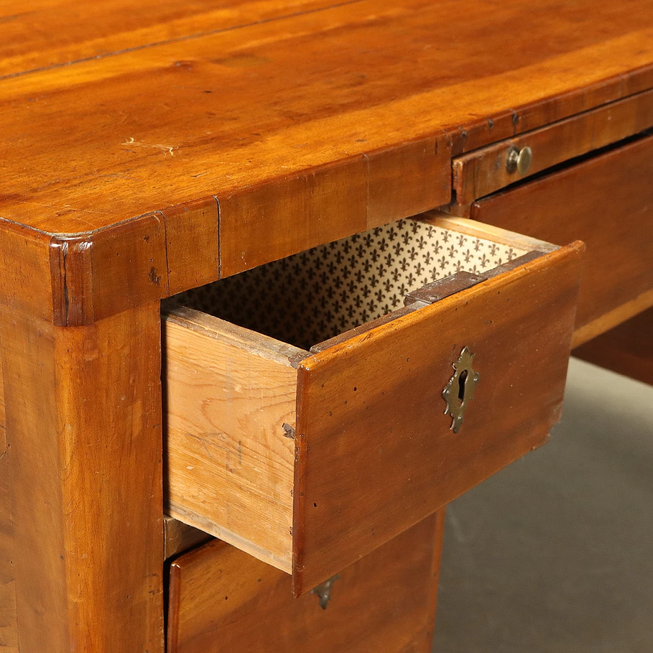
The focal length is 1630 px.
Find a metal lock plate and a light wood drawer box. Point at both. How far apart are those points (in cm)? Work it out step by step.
Metal lock plate: at (460, 388), depth ≈ 130.4 cm
Light wood drawer box: at (359, 386), depth ≈ 119.8 cm
Gap in the image plane ≈ 8.3 cm
Depth gap = 130.4 − 119.8 = 10.6 cm
Straight-line distance = √(gap in the image plane² + depth gap²) = √(8.3² + 10.6²) = 13.5 cm
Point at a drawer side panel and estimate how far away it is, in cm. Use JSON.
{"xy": [230, 435], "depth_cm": 123.9}
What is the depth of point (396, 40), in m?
1.76
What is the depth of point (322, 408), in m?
1.18
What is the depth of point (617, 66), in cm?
167.5
